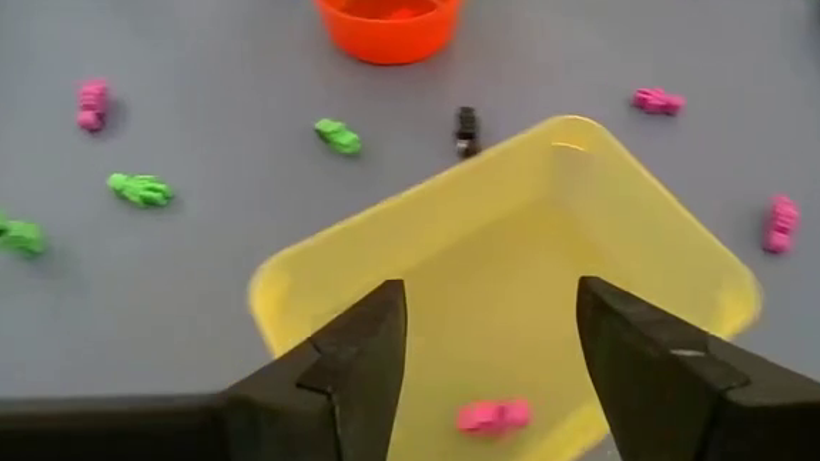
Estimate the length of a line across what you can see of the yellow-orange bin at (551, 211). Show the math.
Physical size ≈ 12.7 cm
Opposite edges: (414, 187), (605, 432)
Apparent size = √((605 − 414)² + (432 − 187)²) = 311 px
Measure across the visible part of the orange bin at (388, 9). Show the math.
Physical size ≈ 9.5 cm
Opposite edges: (323, 17), (457, 17)
Apparent size = 457 − 323 = 134 px
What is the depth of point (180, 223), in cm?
27.2
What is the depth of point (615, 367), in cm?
8.7
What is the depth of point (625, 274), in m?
0.264
